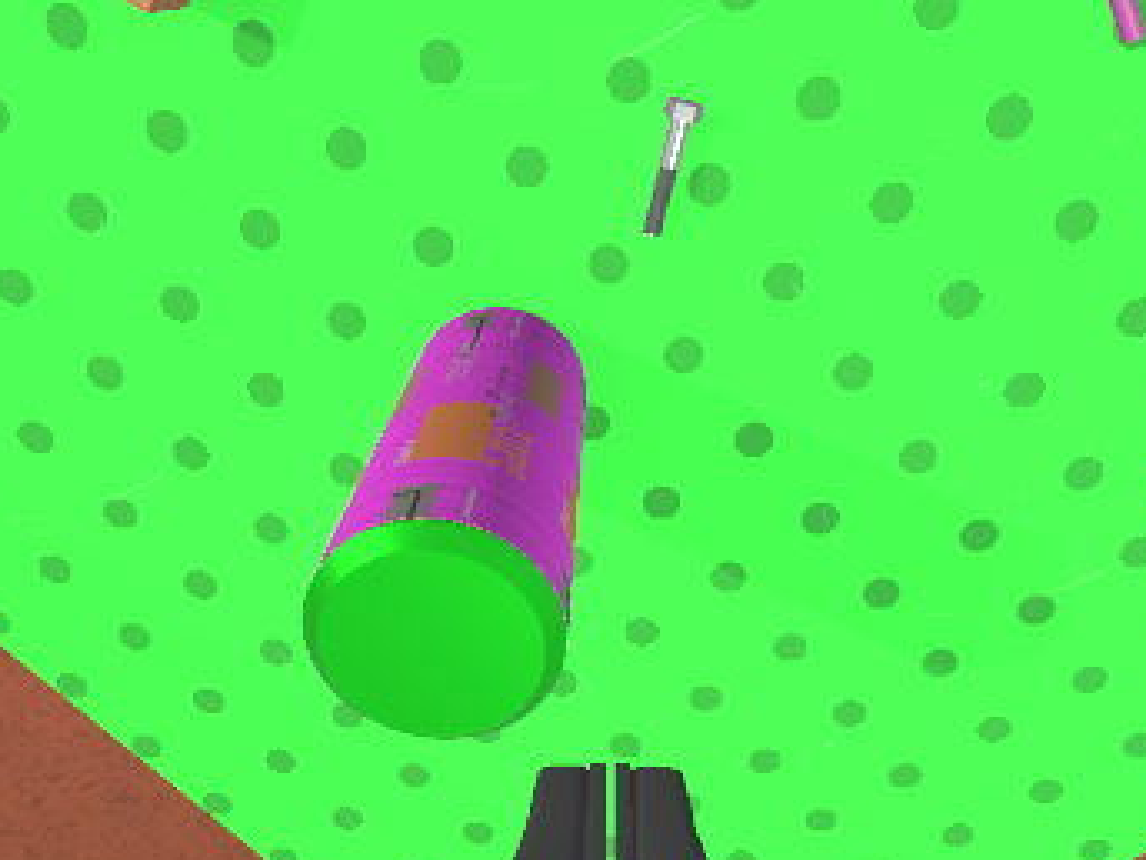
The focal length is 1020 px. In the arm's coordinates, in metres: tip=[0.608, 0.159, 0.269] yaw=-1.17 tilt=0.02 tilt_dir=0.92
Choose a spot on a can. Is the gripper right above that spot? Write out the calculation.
Can: pixel (458, 538)
Going straight down, the gripper lands at: (615, 302)
Offset right in the picture ~ -0.028 m
Offset up in the picture ~ -0.002 m
Picture right, in the arm's axes = (cos(yaw), sin(yaw)) = (cos(-1.17), sin(-1.17)) = (0.390, -0.921)
Picture up, in the arm's axes = (-sin(yaw), cos(yaw)) = (0.921, 0.390)
Move = offset right * picture right + offset up * picture up = -0.028 * (0.390, -0.921) + (-0.002) * (0.921, 0.390) = (-0.013, 0.025) m
Target = tip + move = (0.608, 0.159) + (-0.013, 0.025) = (0.595, 0.184) m
Distance to move = sqrt((-0.013)**2 + 0.025**2) = 0.028 m
Lined up (within 0.02 m)? 0.028 >= 0.02, so no
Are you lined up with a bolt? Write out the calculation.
Bolt: pixel (671, 161)
Going straight down, the gripper lands at: (615, 302)
Offset right in the picture ~ 0.015 m
Offset up in the picture ~ 0.044 m
Picture right, in the arm's axes = (cos(yaw), sin(yaw)) = (cos(-1.17), sin(-1.17)) = (0.390, -0.921)
Picture up, in the arm's axes = (-sin(yaw), cos(yaw)) = (0.921, 0.390)
Move = offset right * picture right + offset up * picture up = 0.015 * (0.390, -0.921) + 0.044 * (0.921, 0.390) = (0.046, 0.003) m
Target = tip + move = (0.608, 0.159) + (0.046, 0.003) = (0.654, 0.162) m
Distance to move = sqrt(0.046**2 + 0.003**2) = 0.046 m
Lined up (within 0.02 m)? 0.046 >= 0.02, so no
